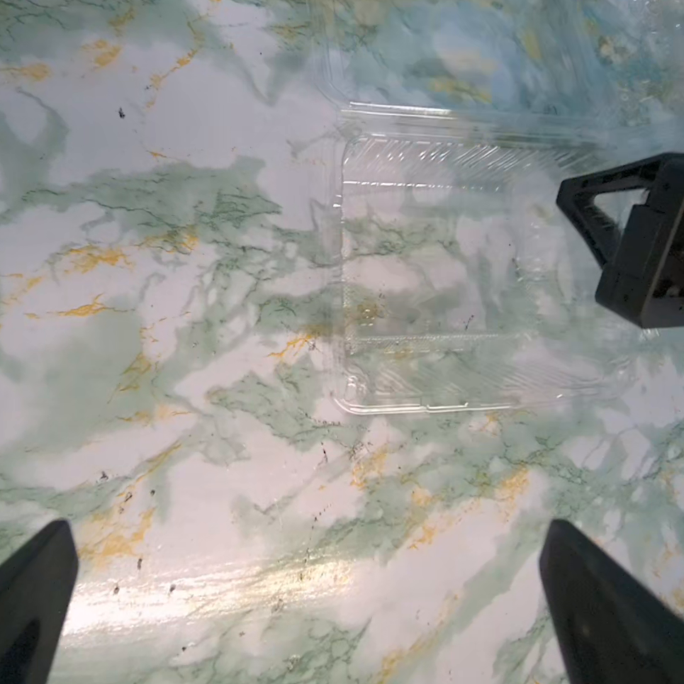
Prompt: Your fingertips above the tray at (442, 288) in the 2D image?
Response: no

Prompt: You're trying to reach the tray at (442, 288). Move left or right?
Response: right

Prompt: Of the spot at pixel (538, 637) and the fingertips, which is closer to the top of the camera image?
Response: the fingertips

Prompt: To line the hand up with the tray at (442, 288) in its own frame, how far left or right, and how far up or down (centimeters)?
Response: right: 9.5cm, down: 6.2cm

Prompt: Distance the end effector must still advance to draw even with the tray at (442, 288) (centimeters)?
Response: about 21.8cm

